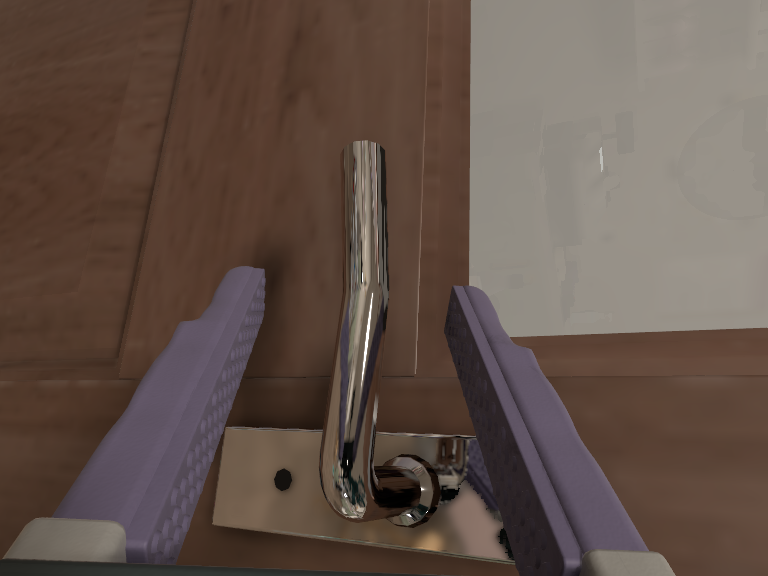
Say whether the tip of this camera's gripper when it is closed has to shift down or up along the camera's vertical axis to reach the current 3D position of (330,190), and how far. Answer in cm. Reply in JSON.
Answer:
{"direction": "up", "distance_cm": 5.2}

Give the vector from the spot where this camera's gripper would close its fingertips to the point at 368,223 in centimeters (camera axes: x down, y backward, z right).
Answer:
(-2.5, -0.2, 0.3)

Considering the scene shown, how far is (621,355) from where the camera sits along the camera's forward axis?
0.625 ft

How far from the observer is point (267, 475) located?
0.729ft

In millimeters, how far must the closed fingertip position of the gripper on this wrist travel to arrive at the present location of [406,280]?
65

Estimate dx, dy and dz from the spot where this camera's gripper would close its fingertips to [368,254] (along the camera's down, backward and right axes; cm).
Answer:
(-1.4, 0.3, 0.4)

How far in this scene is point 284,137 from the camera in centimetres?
28.6

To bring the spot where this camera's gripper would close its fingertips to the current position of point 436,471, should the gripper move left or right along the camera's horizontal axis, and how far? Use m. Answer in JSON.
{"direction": "right", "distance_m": 0.028}

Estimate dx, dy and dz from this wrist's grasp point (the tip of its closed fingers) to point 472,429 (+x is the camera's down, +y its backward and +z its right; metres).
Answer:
(0.049, -0.031, 0.042)

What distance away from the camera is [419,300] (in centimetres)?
22.5

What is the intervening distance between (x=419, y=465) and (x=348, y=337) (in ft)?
0.214

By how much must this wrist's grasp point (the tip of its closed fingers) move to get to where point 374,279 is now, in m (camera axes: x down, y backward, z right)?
(-0.007, 0.006, 0.006)

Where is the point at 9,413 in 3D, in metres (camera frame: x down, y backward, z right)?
(0.073, -0.308, -0.218)

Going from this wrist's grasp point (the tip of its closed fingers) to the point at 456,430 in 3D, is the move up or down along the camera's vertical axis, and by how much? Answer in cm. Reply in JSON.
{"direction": "down", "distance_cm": 5.0}

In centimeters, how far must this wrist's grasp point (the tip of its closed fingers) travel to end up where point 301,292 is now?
8.8

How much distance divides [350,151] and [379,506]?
0.116 meters

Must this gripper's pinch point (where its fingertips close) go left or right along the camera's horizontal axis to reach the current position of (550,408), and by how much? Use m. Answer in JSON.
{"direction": "right", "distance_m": 0.043}

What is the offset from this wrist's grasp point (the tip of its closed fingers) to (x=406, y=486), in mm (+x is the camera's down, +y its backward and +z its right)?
(62, -8, 16)

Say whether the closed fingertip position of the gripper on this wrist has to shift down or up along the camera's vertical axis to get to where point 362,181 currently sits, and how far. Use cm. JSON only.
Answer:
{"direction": "up", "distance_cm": 4.0}
